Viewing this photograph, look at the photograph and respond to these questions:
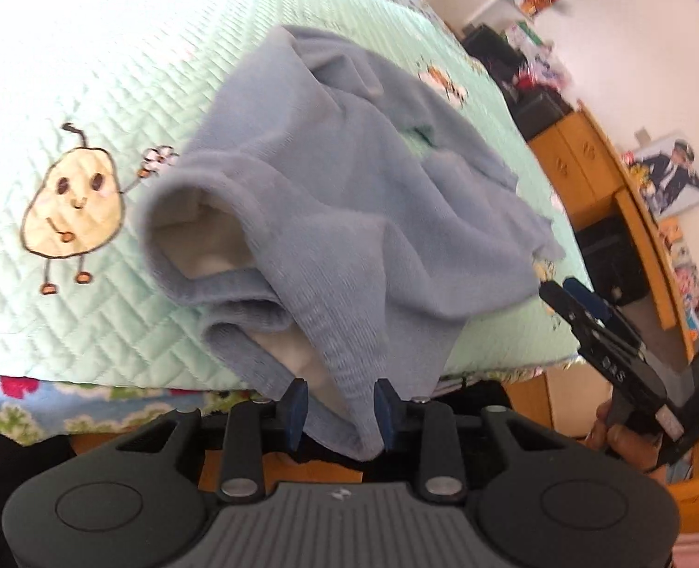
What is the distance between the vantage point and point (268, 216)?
0.160 metres

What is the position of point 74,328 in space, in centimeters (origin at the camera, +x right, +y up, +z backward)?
(-14.8, -2.2, -14.2)

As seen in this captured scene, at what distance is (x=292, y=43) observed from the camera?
9.80 inches

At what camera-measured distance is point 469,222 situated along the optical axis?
0.953 feet

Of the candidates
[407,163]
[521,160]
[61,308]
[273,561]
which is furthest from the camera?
[521,160]

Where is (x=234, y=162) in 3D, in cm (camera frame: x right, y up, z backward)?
(-5.6, 6.0, -15.6)

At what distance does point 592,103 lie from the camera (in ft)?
4.769

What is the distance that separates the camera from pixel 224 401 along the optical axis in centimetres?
18.9

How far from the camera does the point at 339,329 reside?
16.8cm

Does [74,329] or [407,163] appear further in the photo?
[407,163]

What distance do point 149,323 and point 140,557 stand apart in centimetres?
15.7

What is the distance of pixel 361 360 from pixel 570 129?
1580 millimetres

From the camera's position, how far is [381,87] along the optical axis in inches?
13.19

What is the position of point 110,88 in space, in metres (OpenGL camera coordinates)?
(-0.201, 0.172, -0.208)

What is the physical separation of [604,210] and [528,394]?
86.9cm

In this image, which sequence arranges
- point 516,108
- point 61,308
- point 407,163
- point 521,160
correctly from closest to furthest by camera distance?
point 61,308 → point 407,163 → point 521,160 → point 516,108

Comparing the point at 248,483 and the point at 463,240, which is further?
the point at 463,240

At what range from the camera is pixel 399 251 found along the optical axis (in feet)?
0.736

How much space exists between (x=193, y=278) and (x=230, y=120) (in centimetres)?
14.3

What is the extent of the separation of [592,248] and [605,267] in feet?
0.340

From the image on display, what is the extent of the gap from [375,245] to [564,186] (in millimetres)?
1442

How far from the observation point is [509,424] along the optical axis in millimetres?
80

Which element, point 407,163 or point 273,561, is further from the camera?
point 407,163
